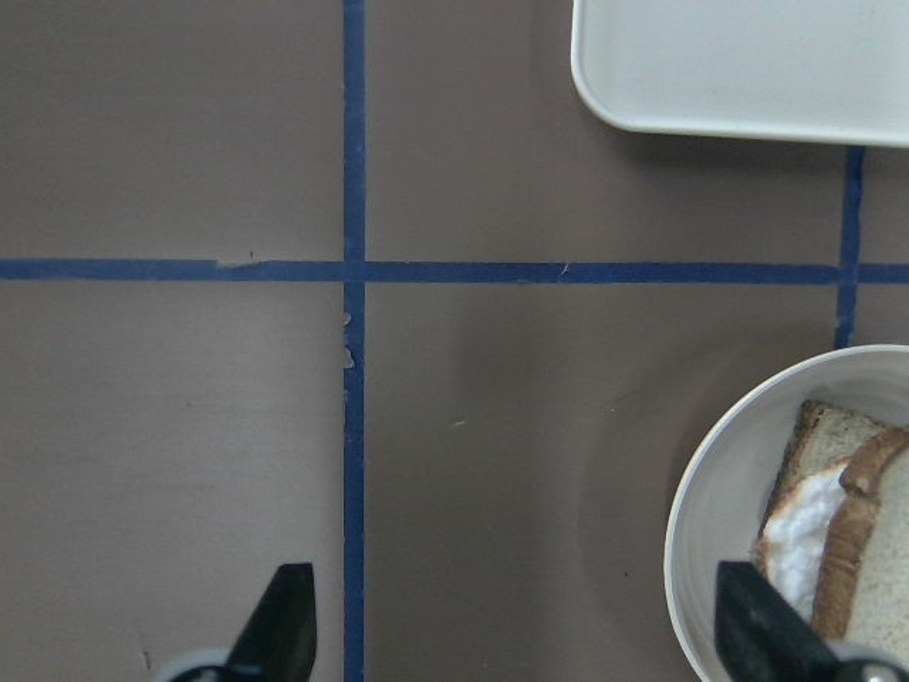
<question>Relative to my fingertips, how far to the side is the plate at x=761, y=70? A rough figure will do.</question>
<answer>right: 13 cm</answer>
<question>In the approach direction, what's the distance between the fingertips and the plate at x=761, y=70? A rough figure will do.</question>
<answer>about 17 cm</answer>
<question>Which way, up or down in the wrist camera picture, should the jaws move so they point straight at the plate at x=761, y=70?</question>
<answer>up</answer>
